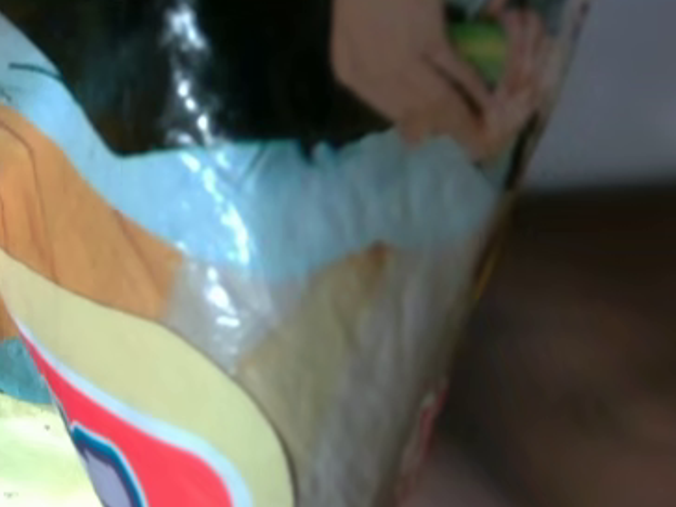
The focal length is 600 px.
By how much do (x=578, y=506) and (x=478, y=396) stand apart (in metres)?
0.06

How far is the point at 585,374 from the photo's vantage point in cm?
27.0

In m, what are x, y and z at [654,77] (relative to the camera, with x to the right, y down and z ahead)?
(0.111, -0.063, 0.239)

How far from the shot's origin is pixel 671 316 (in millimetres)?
271

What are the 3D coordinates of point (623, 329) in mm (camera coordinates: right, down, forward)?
(117, 32, 274)

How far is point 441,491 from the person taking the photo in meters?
0.27

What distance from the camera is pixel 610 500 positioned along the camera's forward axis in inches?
9.72

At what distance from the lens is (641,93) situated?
0.25 meters

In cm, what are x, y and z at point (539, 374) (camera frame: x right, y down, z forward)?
(8.5, 5.2, 27.5)

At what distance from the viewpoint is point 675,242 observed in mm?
283

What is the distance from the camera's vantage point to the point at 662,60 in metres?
0.23

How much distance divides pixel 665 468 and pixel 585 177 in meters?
0.13

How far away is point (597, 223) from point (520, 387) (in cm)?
8.4

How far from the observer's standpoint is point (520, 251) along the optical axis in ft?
0.99

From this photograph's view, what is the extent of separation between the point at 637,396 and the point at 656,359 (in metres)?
0.02

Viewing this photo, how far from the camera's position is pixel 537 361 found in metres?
0.28

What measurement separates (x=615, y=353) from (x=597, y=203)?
0.237ft
